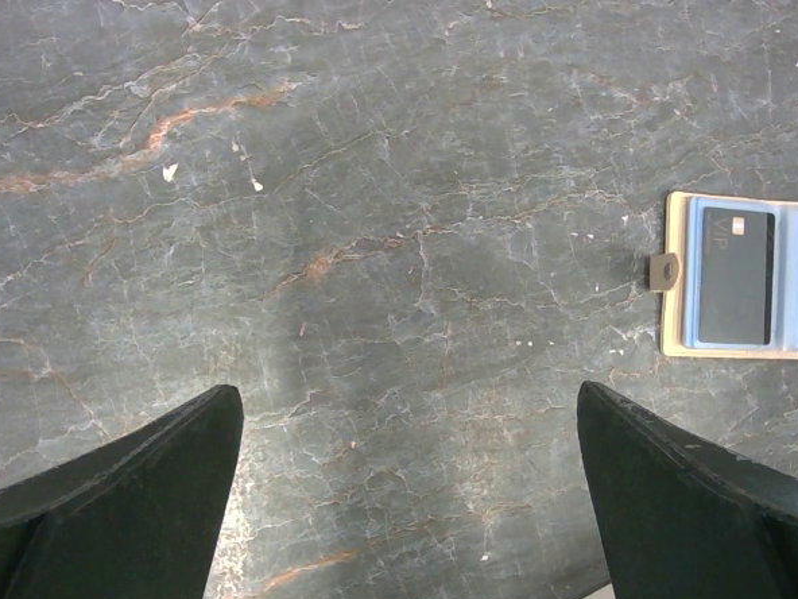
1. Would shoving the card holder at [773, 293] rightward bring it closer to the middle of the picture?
No
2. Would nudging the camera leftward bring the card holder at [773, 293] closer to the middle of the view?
No
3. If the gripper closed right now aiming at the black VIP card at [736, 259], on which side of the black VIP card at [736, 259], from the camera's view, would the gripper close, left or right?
Left
